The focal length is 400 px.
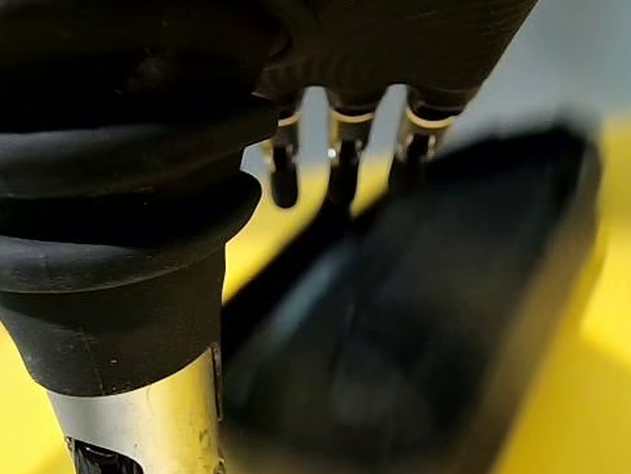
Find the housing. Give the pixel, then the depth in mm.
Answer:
(433, 356), 175 mm

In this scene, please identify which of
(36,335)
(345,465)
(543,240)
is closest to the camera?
(36,335)

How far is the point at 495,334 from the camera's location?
0.17 meters

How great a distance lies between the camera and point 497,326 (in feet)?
0.58

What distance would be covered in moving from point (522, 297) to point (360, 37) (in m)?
0.15

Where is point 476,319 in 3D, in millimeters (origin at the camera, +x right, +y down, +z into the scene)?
(73, 38, 181)

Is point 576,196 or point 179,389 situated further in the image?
point 576,196

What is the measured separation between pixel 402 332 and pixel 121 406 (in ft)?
0.46

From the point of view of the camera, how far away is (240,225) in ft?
0.22

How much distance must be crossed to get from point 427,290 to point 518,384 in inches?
2.22

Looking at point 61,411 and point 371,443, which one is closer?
point 61,411

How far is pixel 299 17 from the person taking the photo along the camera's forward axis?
6.6 cm

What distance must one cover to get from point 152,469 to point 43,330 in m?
0.03

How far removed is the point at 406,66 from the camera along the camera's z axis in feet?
0.29

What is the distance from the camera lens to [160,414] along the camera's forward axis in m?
0.07

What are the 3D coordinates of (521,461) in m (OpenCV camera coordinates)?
(0.070, 0.076, 0.135)

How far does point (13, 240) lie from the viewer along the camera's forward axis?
55 mm

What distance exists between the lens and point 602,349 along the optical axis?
0.16 meters
